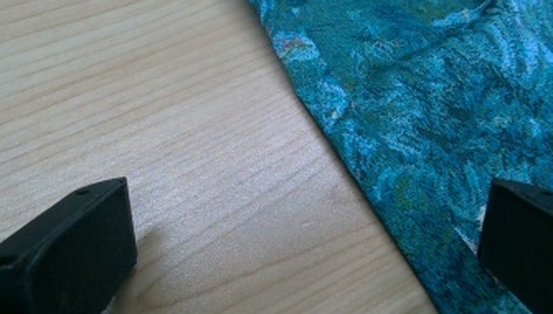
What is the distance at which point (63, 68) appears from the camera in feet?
0.409

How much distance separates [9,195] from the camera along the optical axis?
100 millimetres

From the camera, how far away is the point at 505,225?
7.9cm

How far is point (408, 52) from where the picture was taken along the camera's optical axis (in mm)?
135

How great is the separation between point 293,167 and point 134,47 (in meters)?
0.075

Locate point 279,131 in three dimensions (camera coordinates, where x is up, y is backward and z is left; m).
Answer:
(0.008, -0.116, -0.001)

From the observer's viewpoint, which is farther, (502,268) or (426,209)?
(426,209)

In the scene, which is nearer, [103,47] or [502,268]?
[502,268]

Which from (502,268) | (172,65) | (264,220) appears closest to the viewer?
(502,268)

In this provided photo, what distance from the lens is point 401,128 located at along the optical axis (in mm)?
116

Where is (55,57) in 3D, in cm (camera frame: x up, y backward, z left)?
(3.6, -12.7, 7.9)

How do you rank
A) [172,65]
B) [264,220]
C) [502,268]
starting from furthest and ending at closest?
[172,65] > [264,220] > [502,268]

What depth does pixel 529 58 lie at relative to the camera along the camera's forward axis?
130mm

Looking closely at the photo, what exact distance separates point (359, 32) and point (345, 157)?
0.056 metres

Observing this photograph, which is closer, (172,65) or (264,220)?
(264,220)

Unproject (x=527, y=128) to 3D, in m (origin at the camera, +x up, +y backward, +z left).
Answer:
(0.010, -0.120, -0.084)

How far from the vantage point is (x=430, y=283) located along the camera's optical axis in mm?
94

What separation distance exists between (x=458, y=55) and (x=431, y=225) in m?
0.064

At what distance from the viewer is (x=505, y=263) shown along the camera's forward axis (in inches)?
3.11

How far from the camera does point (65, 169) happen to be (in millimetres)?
105

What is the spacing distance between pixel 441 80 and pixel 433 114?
0.046 feet

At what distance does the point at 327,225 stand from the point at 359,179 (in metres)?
0.018

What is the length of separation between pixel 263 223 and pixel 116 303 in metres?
0.042
